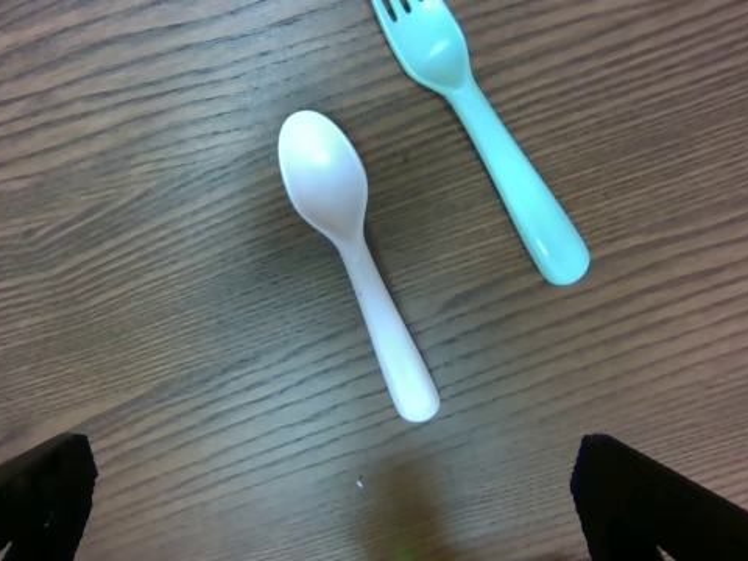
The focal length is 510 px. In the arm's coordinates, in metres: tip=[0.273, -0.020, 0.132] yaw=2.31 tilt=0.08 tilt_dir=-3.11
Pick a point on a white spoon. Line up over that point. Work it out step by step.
White spoon: pixel (324, 178)
Spot straight below the gripper: (310, 243)
Offset right in the picture ≈ 0.006 m
Offset up in the picture ≈ 0.031 m
Picture right, in the arm's axes = (cos(yaw), sin(yaw)) = (cos(2.31), sin(2.31)) = (-0.674, 0.739)
Picture up, in the arm's axes = (-sin(yaw), cos(yaw)) = (-0.739, -0.674)
Move = offset right · picture right + offset up · picture up = 0.006 · (-0.674, 0.739) + 0.031 · (-0.739, -0.674) = (-0.027, -0.016) m
Goal = tip + move = (0.273, -0.020) + (-0.027, -0.016) = (0.246, -0.036) m
Length of the move = √((-0.027)² + (-0.016)²) = 0.031 m
Lined up already (within 0.02 m)? 0.031 ≥ 0.02, so no
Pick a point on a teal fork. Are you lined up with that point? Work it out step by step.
Teal fork: pixel (421, 30)
Spot straight below the gripper: (310, 243)
Offset right in the picture ≈ 0.042 m
Offset up in the picture ≈ 0.086 m
Picture right, in the arm's axes = (cos(yaw), sin(yaw)) = (cos(2.31), sin(2.31)) = (-0.674, 0.739)
Picture up, in the arm's axes = (-sin(yaw), cos(yaw)) = (-0.739, -0.674)
Move = offset right · picture right + offset up · picture up = 0.042 · (-0.674, 0.739) + 0.086 · (-0.739, -0.674) = (-0.092, -0.027) m
Goal = tip + move = (0.273, -0.020) + (-0.092, -0.027) = (0.181, -0.047) m
Length of the move = √((-0.092)² + (-0.027)²) = 0.096 m
Lined up (within 0.02 m)? 0.096 ≥ 0.02, so no
